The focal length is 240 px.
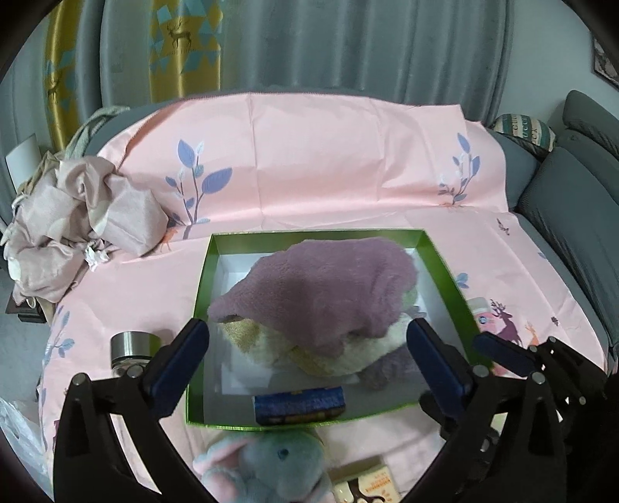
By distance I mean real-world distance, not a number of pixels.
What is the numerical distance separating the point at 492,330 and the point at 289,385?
0.770ft

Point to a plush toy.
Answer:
(266, 464)

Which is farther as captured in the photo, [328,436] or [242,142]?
[242,142]

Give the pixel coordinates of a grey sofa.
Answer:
[572,193]

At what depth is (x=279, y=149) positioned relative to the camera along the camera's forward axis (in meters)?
0.38

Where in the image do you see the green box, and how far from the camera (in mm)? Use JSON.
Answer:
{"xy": [444, 267], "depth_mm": 251}

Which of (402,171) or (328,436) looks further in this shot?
(402,171)

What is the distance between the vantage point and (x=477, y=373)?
2.40 inches

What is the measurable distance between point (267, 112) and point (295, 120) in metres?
0.05

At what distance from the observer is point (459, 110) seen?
0.42 m

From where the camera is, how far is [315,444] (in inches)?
5.38

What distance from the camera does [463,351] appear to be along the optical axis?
0.21m

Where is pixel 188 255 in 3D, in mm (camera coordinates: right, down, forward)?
(-178, 4, 316)

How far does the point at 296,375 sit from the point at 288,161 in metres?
0.33

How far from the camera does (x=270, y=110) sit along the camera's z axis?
0.36m

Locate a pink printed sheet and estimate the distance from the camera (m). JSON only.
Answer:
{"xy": [328, 161], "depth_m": 0.410}

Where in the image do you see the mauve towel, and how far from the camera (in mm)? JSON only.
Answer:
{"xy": [321, 286], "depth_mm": 188}

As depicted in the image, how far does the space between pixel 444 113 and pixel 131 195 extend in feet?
2.17

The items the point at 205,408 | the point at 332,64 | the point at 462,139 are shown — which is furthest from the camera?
the point at 332,64

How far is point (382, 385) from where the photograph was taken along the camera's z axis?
20.8 centimetres

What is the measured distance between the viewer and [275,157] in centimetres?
38.0

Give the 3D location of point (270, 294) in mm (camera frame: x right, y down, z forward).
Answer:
(-31, 31, 177)

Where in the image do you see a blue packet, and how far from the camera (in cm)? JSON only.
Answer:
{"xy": [299, 402], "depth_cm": 15.8}
